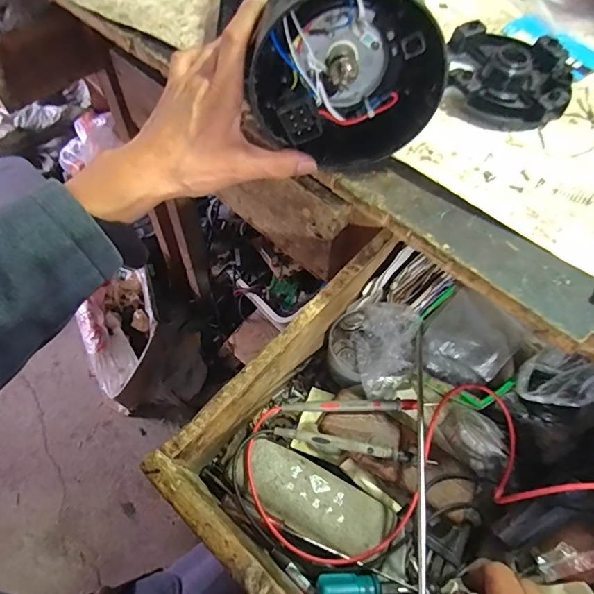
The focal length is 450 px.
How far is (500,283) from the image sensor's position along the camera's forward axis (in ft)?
1.043

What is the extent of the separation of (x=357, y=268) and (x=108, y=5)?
408 millimetres

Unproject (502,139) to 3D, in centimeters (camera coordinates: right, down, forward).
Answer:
(18.2, -13.9, 39.7)

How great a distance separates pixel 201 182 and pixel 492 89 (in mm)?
285

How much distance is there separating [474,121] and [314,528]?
385mm

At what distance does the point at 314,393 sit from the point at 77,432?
828 millimetres

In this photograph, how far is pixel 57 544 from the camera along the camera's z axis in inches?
36.63

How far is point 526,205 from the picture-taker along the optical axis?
1.158ft

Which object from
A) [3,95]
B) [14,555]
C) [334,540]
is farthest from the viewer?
[14,555]

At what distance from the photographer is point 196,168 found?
344 mm

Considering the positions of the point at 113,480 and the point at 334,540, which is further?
the point at 113,480

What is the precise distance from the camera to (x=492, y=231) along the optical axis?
344 millimetres

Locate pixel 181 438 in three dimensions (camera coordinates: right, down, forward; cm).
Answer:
(-9.4, 11.5, 36.6)

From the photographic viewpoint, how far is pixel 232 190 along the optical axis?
568 mm

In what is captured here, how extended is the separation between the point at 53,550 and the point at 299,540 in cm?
80.8

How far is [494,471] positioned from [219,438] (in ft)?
0.831

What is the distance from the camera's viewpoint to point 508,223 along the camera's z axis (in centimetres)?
34.5

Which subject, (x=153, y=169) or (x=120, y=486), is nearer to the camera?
(x=153, y=169)

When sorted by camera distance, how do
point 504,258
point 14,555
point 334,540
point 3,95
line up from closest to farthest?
point 504,258
point 334,540
point 3,95
point 14,555

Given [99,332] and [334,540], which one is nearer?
[334,540]

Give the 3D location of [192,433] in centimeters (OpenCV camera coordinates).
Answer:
(-8.6, 11.2, 36.9)

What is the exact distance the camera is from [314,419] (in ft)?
1.463

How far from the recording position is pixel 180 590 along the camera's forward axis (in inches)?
19.02
